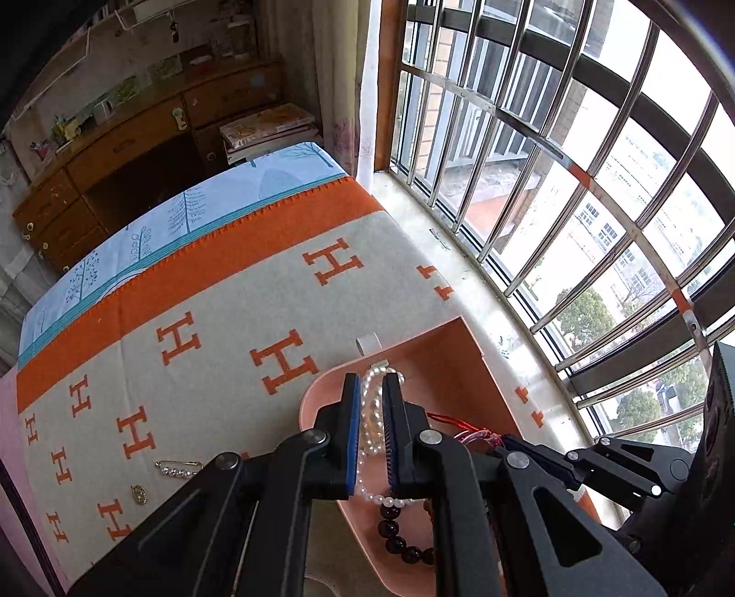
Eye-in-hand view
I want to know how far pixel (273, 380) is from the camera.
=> about 218 mm
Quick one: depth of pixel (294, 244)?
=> about 283 mm
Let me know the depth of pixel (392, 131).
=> about 771 mm
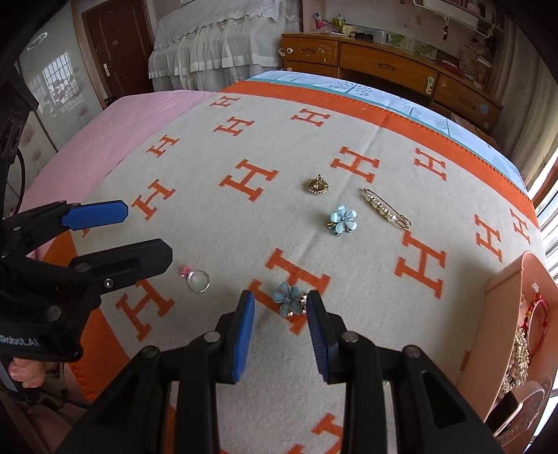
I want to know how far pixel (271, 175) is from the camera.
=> about 198 mm
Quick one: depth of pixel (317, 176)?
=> about 183 mm
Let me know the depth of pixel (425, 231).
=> about 155 mm
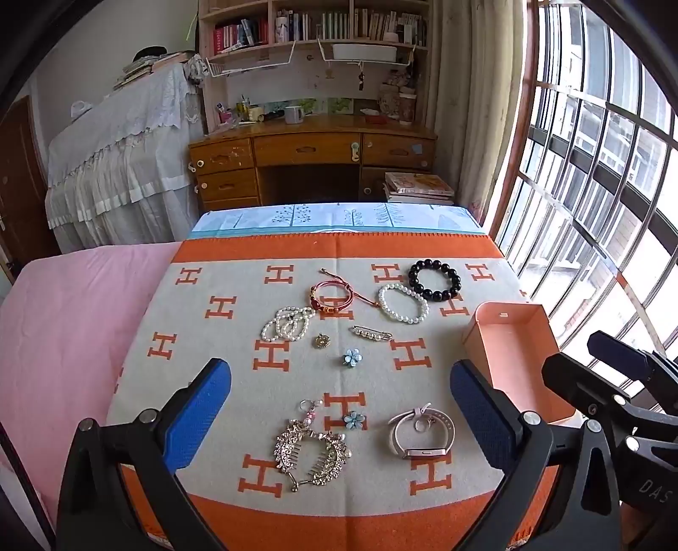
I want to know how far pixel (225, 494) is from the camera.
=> about 185 mm
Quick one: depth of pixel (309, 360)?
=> about 306 mm
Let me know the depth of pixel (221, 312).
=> about 358 mm
